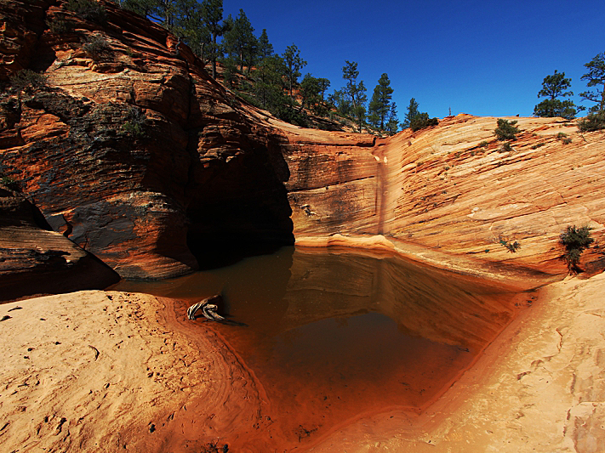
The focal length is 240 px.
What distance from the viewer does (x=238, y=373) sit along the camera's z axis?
15.9 ft

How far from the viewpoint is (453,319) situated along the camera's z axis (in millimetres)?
6969

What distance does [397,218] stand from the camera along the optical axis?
577 inches

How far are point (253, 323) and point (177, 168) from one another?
28.5 feet

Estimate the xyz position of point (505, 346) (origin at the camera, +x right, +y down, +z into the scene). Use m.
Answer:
(4.60, 2.72, 5.38)

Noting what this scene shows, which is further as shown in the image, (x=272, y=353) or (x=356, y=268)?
(x=356, y=268)

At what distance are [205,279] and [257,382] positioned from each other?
6652 millimetres

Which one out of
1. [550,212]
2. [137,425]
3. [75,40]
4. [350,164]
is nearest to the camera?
[137,425]

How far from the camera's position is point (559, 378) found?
3.94m

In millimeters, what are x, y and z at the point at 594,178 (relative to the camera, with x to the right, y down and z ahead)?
(10618, -1736, 8515)

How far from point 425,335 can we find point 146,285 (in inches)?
381

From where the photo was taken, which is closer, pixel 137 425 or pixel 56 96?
pixel 137 425

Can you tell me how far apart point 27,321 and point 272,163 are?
1338cm

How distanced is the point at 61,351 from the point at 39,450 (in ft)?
6.98

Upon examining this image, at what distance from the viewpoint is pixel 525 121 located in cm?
1205

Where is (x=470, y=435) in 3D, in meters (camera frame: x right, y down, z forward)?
(2.32, 2.88, 3.28)

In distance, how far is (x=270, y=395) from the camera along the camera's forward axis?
4381mm

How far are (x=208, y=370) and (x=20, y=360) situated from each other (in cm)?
289

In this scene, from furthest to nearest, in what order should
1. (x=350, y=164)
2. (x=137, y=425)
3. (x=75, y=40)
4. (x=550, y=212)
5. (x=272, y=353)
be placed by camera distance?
(x=350, y=164)
(x=75, y=40)
(x=550, y=212)
(x=272, y=353)
(x=137, y=425)

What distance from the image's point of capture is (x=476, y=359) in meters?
5.21

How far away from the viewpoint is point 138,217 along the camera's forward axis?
10104 mm

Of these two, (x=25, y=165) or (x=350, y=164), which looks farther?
(x=350, y=164)

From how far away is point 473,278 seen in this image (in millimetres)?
10038
